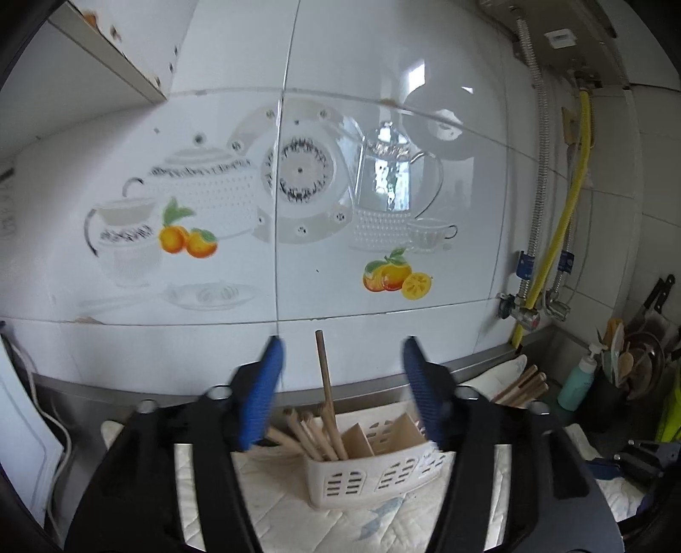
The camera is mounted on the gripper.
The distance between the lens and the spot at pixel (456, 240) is 0.329 meters.
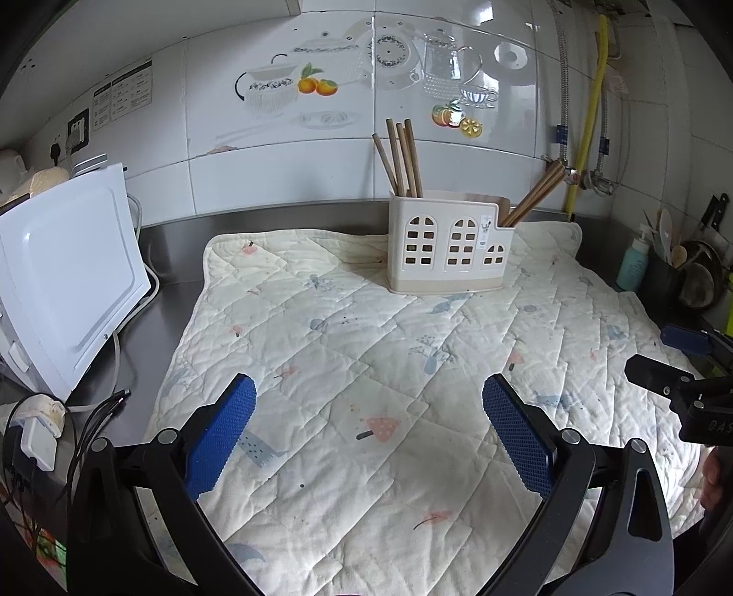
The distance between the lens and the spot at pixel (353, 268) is 0.476 meters.
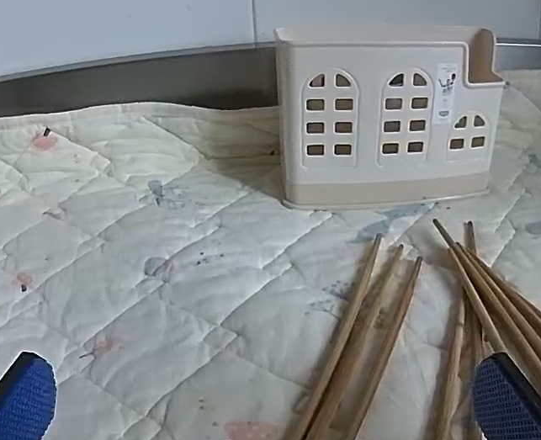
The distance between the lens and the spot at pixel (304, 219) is 0.422 meters.
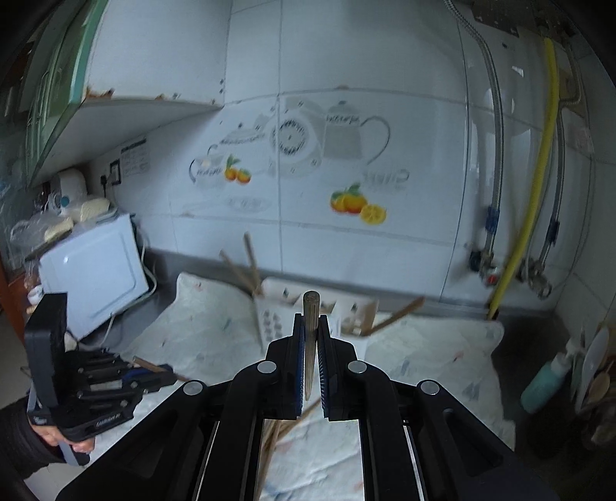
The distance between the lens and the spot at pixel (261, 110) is 0.369 meters.
